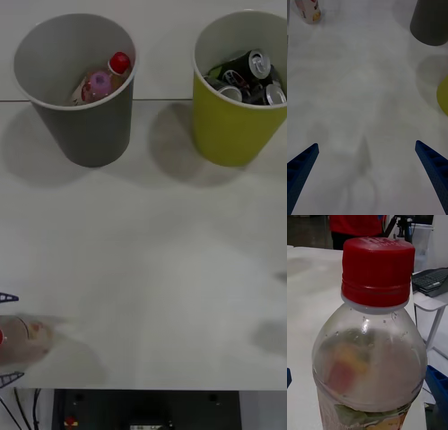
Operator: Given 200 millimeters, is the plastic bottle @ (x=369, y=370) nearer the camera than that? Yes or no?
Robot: Yes
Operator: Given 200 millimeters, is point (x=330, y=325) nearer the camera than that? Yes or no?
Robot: Yes
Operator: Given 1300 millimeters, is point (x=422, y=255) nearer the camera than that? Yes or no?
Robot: No
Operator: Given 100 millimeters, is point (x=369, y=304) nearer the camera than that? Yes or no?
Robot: Yes
